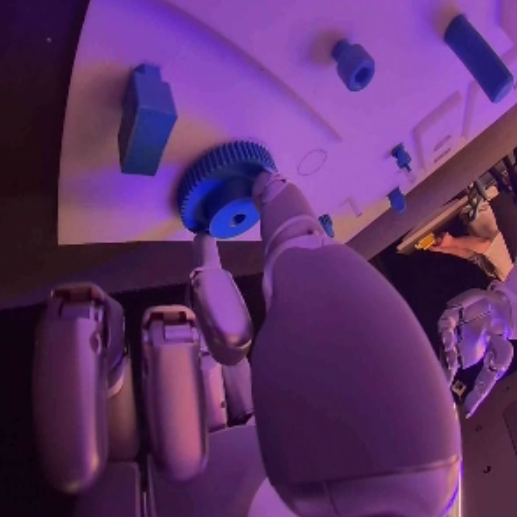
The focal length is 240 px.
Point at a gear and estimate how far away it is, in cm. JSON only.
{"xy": [224, 189], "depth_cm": 11.4}
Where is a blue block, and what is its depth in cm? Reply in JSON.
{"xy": [146, 118], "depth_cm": 5.3}
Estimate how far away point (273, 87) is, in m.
0.090
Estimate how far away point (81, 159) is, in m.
0.074
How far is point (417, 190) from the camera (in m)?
0.328
